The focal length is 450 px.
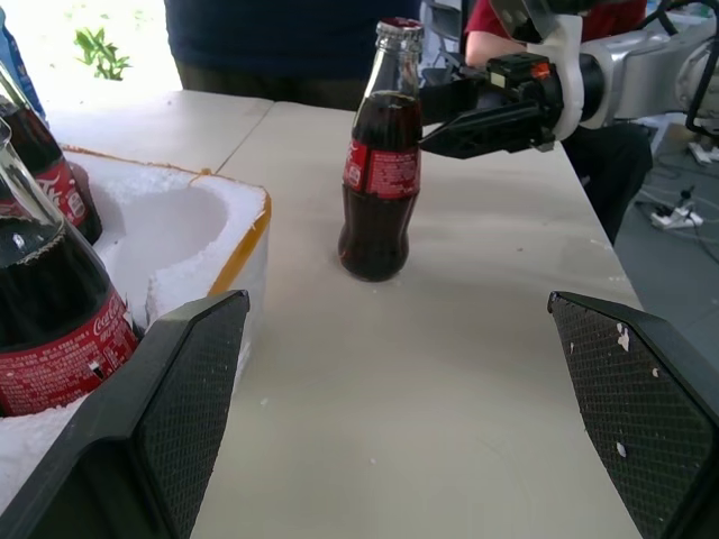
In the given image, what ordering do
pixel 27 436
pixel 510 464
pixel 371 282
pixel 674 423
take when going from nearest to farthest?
pixel 674 423, pixel 27 436, pixel 510 464, pixel 371 282

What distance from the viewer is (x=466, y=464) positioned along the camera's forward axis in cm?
23.8

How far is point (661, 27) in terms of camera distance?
325 mm

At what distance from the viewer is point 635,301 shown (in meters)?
0.36

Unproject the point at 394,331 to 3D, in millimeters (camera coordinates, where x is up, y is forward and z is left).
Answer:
(-43, 312, -25)

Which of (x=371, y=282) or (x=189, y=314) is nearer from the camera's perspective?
(x=189, y=314)

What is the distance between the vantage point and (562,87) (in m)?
0.29

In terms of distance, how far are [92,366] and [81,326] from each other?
1.6cm

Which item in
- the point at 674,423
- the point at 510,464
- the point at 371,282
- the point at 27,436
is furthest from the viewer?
the point at 371,282

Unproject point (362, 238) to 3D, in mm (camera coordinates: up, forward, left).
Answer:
(24, 329, -3)

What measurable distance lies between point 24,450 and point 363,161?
232 millimetres

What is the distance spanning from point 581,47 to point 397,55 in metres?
0.15

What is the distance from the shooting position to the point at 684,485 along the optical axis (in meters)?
0.06

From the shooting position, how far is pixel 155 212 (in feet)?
0.81

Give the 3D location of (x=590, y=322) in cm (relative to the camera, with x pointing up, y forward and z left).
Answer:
(-1.0, 8.7, -4.5)

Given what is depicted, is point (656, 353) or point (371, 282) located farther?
point (371, 282)

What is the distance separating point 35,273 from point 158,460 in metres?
0.11

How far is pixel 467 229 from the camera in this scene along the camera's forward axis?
416mm

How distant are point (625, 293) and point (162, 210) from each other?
0.35 metres

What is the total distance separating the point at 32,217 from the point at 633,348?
16.2 centimetres

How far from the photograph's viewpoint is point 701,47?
294 mm

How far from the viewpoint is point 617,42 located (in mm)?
308

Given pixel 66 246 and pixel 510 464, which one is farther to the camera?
pixel 510 464
